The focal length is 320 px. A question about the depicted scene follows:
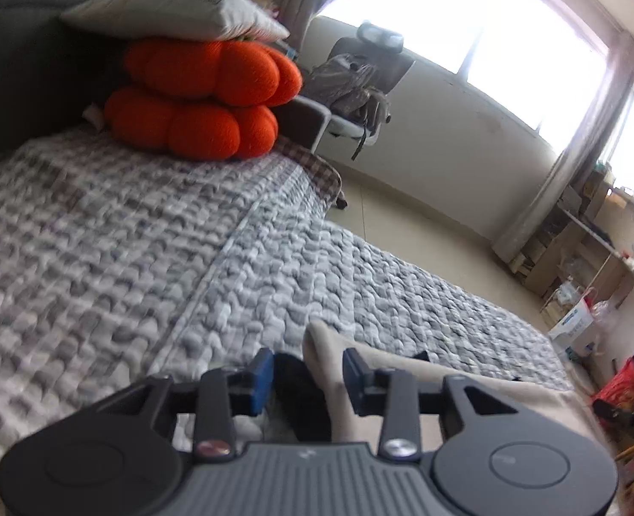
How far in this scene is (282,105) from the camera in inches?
28.99

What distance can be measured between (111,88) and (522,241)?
264.7 cm

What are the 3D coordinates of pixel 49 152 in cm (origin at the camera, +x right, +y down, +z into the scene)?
(-40.9, -17.4, 34.4)

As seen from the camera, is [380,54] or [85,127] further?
[380,54]

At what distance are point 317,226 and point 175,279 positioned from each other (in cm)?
21.0

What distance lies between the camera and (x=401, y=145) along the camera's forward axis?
220.4 centimetres

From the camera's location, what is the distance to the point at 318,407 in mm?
189

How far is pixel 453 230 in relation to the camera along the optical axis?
241.8 cm

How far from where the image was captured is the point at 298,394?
0.641ft

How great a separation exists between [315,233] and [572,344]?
193.8 centimetres

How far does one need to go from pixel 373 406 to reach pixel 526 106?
2.78 metres

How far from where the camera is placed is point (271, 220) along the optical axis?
0.41m

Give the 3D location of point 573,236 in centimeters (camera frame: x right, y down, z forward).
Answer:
(202.3, -21.3, 192.0)

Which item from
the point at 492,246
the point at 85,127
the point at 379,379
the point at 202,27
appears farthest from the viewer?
the point at 492,246

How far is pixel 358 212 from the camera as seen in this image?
183.2 centimetres

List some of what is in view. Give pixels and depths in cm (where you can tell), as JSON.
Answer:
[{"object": "pale pillow", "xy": [173, 12]}, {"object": "grey quilt", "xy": [117, 234], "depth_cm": 29.5}, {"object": "orange cushion", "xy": [207, 98], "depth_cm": 50.4}]

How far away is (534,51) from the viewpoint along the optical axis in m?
1.69

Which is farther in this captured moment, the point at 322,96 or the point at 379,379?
the point at 322,96
